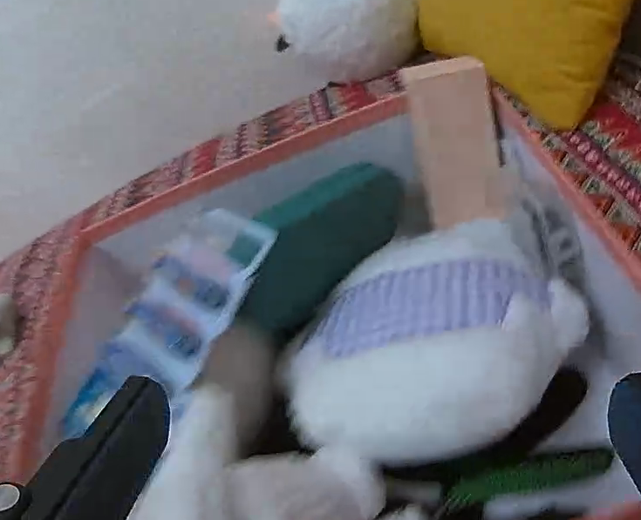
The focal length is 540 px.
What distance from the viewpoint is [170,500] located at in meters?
0.24

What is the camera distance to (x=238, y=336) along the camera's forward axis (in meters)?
0.30

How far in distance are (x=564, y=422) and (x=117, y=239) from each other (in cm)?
36.9

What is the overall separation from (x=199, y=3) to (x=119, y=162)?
0.960 feet

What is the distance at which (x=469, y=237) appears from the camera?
322mm

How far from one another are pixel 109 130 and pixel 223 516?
72.6 cm

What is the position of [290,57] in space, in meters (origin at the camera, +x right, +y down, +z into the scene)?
(-0.051, -0.311, 0.791)

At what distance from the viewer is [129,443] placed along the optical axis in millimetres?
94

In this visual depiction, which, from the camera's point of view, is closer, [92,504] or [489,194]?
[92,504]

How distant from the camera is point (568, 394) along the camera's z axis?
0.991 ft

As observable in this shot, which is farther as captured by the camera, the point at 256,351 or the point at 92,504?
the point at 256,351

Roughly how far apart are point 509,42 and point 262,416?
1.553ft

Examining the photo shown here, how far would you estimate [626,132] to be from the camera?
0.46 m

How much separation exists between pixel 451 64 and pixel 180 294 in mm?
245

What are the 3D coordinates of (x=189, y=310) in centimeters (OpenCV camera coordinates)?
(-7.6, 2.9, 30.4)

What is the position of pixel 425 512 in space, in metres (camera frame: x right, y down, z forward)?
(0.051, 0.134, 0.259)

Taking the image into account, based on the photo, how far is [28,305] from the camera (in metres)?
0.69

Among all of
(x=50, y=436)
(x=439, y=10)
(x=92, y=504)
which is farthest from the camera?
(x=439, y=10)

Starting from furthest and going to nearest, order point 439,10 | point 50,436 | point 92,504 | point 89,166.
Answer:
point 89,166 > point 439,10 > point 50,436 > point 92,504

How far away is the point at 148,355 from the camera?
0.30 metres

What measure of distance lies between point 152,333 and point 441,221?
22.3cm

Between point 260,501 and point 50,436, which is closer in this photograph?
point 260,501

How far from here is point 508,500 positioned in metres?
0.27
